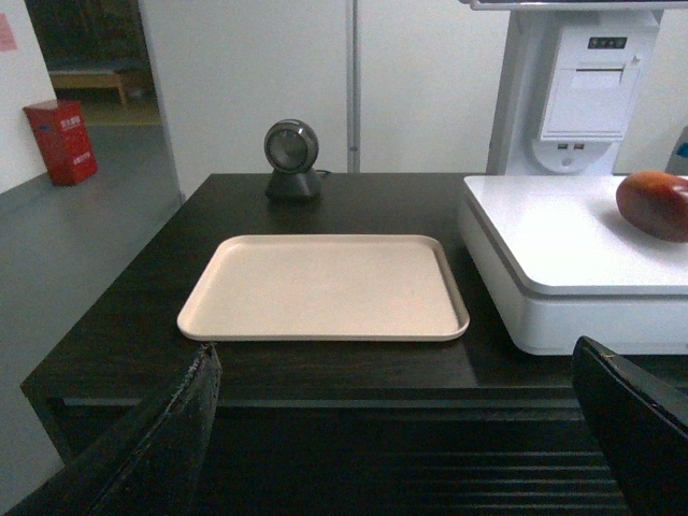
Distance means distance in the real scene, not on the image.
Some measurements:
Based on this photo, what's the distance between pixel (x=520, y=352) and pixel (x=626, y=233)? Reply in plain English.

The distance is about 0.172 m.

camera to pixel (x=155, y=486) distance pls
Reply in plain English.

Roughly 0.074 m from the viewpoint.

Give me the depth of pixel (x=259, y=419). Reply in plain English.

I'd estimate 0.385 m.

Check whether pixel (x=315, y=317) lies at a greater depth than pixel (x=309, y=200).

No.

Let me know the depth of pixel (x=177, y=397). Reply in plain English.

The depth is 0.080 m.

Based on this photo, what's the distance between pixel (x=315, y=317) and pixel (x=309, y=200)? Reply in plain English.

My estimate is 0.341 m.

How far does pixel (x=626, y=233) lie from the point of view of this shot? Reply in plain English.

The camera is 0.443 m from pixel (x=626, y=233).

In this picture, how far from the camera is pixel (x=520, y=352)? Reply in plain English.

Pixel (x=520, y=352) sits about 0.412 m away.

